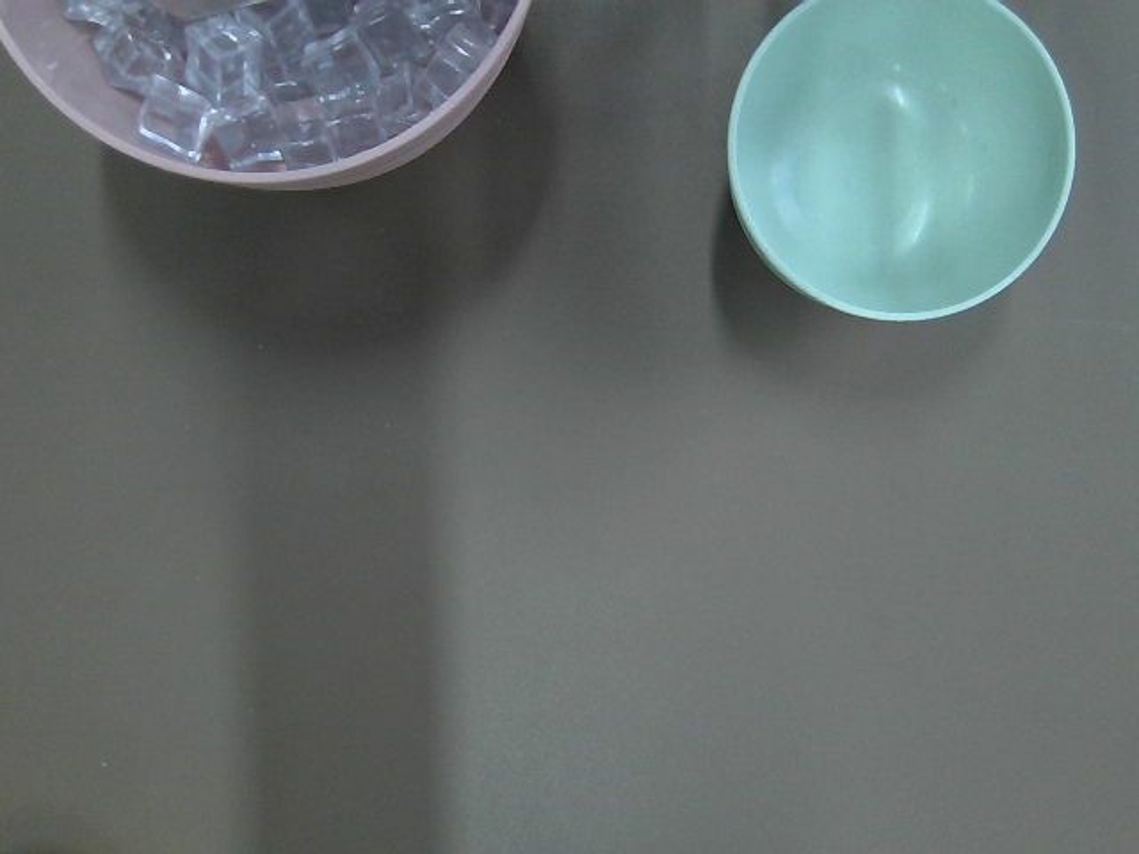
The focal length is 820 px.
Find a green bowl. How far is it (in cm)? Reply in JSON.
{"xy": [903, 128], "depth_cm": 37.1}
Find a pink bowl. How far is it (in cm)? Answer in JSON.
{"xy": [48, 48], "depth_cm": 29.6}
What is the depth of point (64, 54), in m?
0.301
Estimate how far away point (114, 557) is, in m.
0.375
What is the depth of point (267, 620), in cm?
37.6
